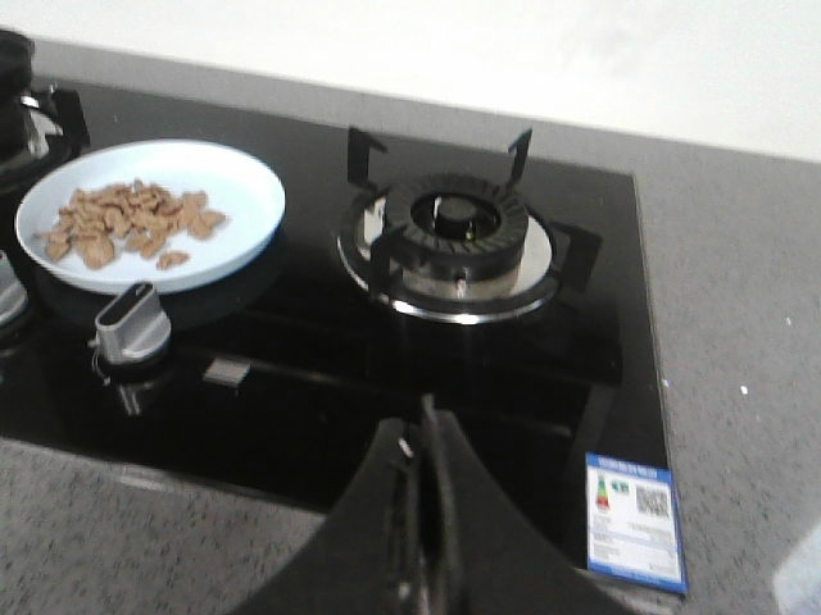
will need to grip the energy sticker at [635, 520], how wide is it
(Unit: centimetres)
~4.7 cm
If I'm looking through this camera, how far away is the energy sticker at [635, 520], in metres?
~0.324 m
